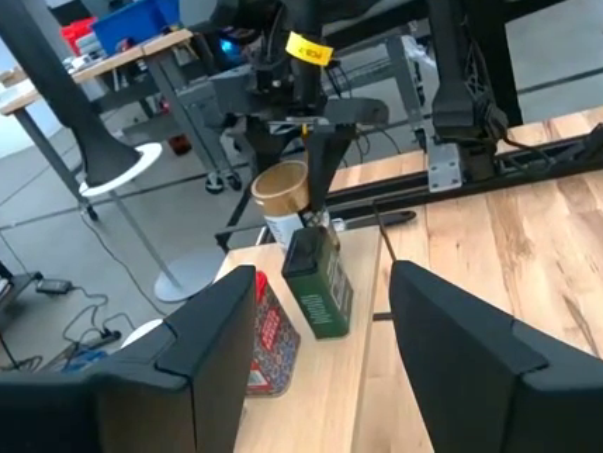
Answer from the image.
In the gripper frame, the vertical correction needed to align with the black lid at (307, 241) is 11 cm down.
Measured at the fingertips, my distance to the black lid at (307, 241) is 28 cm.
